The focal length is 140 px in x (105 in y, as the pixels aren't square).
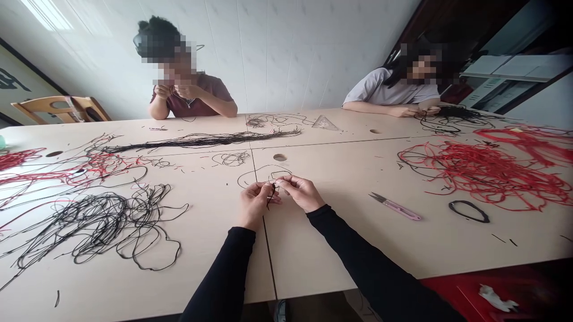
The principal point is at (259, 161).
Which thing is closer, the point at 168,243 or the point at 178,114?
the point at 168,243

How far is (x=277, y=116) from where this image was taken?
2.828ft

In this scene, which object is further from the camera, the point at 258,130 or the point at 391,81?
the point at 391,81

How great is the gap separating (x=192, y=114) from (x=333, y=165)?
0.87 m

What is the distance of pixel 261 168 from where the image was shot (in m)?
0.47

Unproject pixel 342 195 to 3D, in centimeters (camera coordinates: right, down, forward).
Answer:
(22.3, 12.0, 38.0)

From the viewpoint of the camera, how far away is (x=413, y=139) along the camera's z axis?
60.2cm

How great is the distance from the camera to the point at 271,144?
59.1cm

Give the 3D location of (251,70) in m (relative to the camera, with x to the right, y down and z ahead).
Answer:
(-0.092, -1.290, 1.505)

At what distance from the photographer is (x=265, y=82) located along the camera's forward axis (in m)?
1.63

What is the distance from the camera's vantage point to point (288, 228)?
0.984 ft

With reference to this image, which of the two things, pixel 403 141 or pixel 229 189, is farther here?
pixel 403 141

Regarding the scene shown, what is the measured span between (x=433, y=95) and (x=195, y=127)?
1427mm

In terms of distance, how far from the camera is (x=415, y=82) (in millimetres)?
746

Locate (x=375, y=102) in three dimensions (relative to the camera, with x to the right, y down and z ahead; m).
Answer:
(0.754, -0.508, 0.919)

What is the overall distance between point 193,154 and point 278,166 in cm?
34.3

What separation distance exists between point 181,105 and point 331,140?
0.87m

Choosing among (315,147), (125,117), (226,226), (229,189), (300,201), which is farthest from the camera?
(125,117)

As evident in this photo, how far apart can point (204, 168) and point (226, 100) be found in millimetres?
607

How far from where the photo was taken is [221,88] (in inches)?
32.24

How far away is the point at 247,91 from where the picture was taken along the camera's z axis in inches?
66.82

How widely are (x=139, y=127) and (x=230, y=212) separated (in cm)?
85.2

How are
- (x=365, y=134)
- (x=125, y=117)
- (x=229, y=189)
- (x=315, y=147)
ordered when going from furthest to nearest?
(x=125, y=117), (x=365, y=134), (x=315, y=147), (x=229, y=189)
